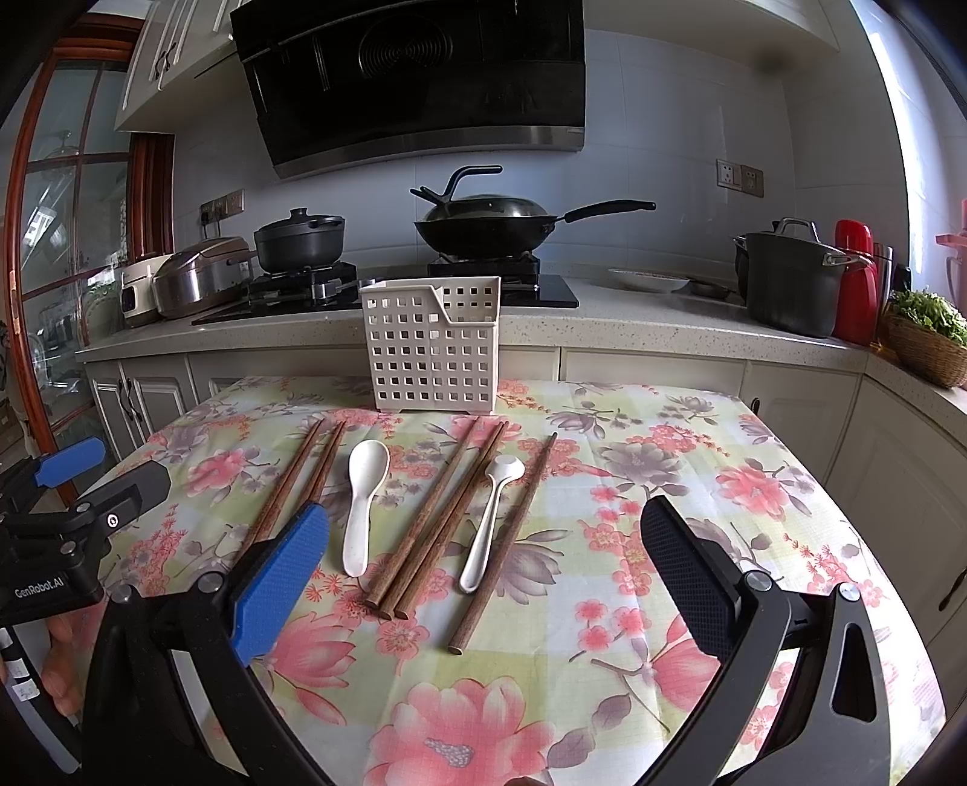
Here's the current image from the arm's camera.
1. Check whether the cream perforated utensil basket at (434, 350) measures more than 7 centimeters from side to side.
Yep
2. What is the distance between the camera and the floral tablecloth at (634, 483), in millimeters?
296 millimeters
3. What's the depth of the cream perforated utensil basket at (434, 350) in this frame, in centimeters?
39.2 centimeters
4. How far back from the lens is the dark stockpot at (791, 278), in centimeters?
41.4 centimeters
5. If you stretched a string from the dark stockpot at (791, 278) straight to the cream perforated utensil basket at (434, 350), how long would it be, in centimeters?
55.2 centimeters
